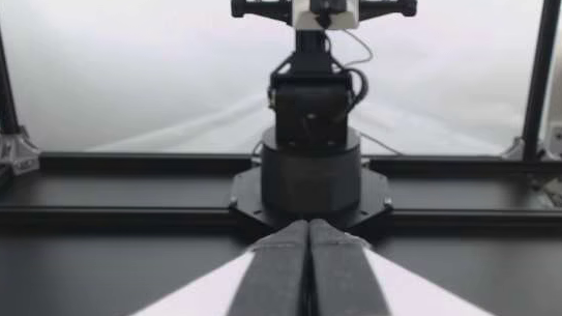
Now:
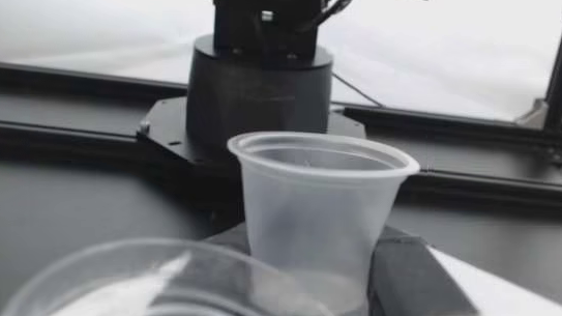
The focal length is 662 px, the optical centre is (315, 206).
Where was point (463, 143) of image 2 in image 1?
[462, 178]
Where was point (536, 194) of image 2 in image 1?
[515, 220]
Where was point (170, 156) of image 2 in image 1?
[255, 223]
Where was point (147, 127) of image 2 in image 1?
[235, 202]
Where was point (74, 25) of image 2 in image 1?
[150, 109]
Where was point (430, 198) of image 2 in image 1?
[439, 231]
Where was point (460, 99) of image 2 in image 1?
[458, 136]
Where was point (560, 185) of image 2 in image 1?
[532, 211]
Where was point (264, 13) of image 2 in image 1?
[309, 116]
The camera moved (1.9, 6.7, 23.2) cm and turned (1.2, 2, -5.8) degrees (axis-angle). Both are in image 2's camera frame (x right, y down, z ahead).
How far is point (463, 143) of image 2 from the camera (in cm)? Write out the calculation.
Same point in image 1: (462, 178)
Lens distortion: small
Without the rotation = (462, 178) rotated by (-1.2, -2, 5.8) degrees = (439, 206)
Parallax in y = 206 - 143 = 63 px
Pixels from centre = 206 - 206 = 0 px
Depth = (focal length × move down - pixels from centre × move ahead) / parallax = (662 × 6.7 - 0 × 23.2) / 63 = (4435.4 - 0) / 63 = 4435.4 / 63 = 70.4 cm
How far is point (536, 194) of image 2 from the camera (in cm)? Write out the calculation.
Same point in image 1: (515, 220)
Lens distortion: small
Without the rotation = (515, 220) rotated by (-1.2, -2, 5.8) degrees = (487, 252)
Parallax in y = 252 - 194 = 58 px
Pixels from centre = 252 - 206 = 46 px
Depth = (focal length × move down - pixels from centre × move ahead) / parallax = (662 × 6.7 - 46 × 23.2) / 58 = (4435.4 - 1067.2) / 58 = 3368.2 / 58 = 58.1 cm
